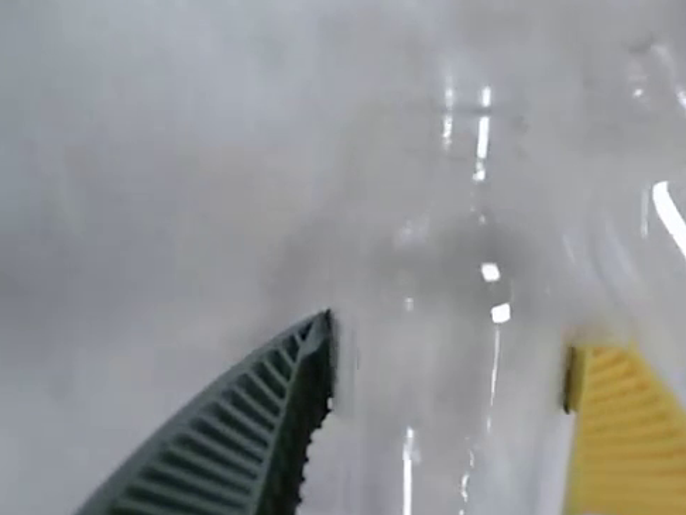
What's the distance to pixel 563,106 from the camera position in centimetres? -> 12.0
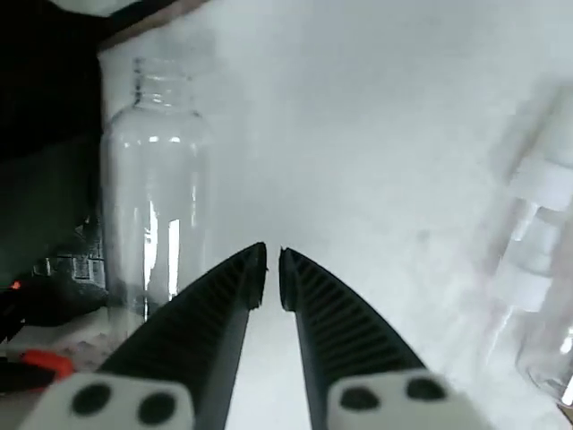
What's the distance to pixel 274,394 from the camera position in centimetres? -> 21.7
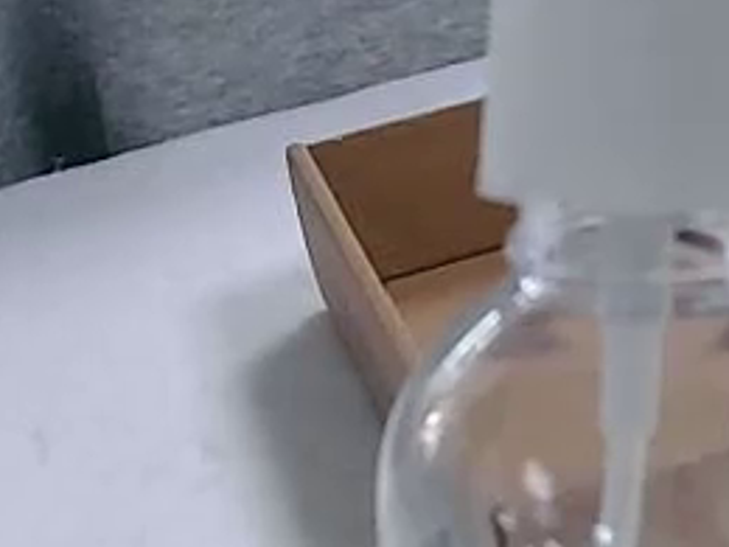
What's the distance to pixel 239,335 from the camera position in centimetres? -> 37.4
